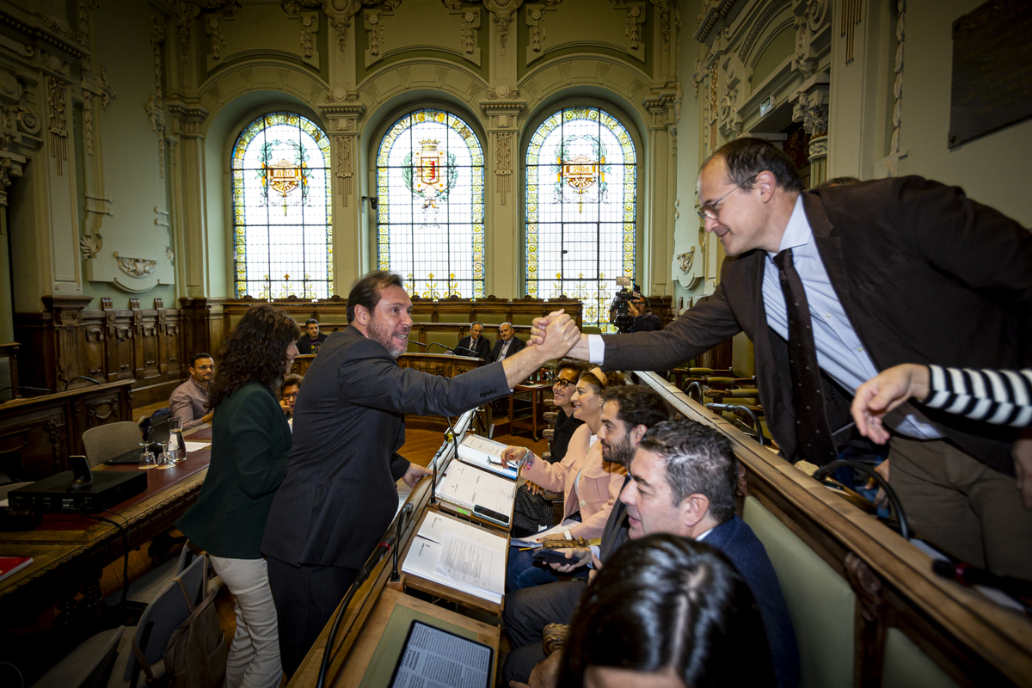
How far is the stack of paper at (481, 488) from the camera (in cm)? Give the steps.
Endpoints: (441, 480), (513, 506)
Physical size ≈ 35.3 cm
Size in pixels = √((513 - 441)² + (506 - 480)²) = 77 px
Focal length ≈ 520 px
Depth = focal length · physical size / size in pixels = 520 · 35.3 / 77 = 238.4 cm
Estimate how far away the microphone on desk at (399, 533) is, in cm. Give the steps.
Endpoints: (407, 501), (391, 580)
Physical size ≈ 25.8 cm
Size in pixels = √((407 - 391)² + (580 - 501)²) = 81 px
Depth = focal length · physical size / size in pixels = 520 · 25.8 / 81 = 165.6 cm
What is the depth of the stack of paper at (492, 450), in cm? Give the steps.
Endpoints: (457, 451), (517, 473)
Physical size ≈ 35.2 cm
Size in pixels = √((517 - 457)² + (473 - 451)²) = 64 px
Depth = focal length · physical size / size in pixels = 520 · 35.2 / 64 = 286.0 cm
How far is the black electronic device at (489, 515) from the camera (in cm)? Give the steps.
Endpoints: (472, 509), (509, 523)
Physical size ≈ 16.5 cm
Size in pixels = √((509 - 472)² + (523 - 509)²) = 40 px
Depth = focal length · physical size / size in pixels = 520 · 16.5 / 40 = 214.5 cm
